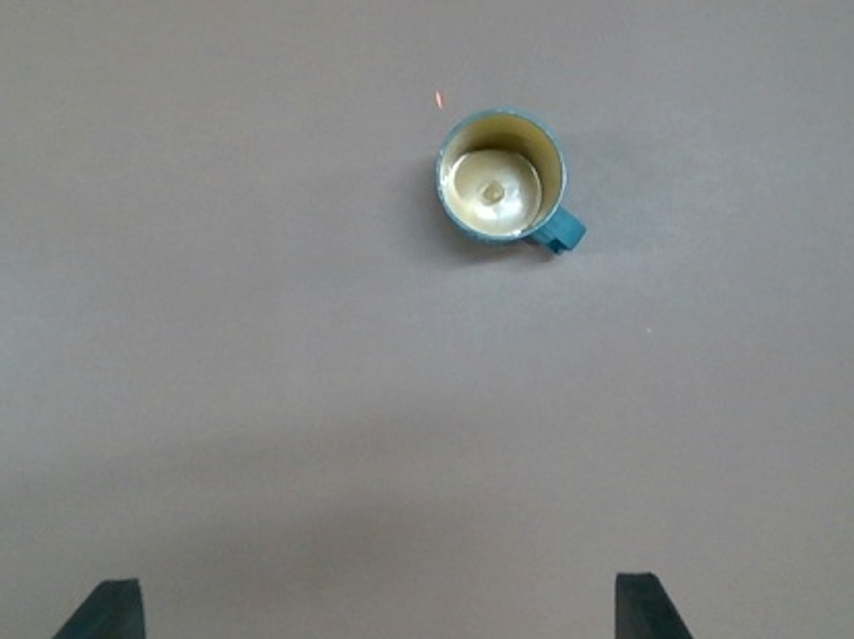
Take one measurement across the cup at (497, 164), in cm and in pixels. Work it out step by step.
Actual size ~ 9.9 cm
Edge pixels: (481, 111), (519, 238)
Size in the image = sqrt((519 - 481)**2 + (238 - 111)**2) = 133 px
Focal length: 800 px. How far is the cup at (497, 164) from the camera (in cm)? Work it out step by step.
Depth = focal length * actual size / size in the image = 800 * 9.9 / 133 = 59.5 cm
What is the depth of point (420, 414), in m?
0.59
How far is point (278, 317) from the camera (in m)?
0.59
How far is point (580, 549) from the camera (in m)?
0.58
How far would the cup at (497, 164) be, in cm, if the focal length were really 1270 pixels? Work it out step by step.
Depth = focal length * actual size / size in the image = 1270 * 9.9 / 133 = 94.5 cm
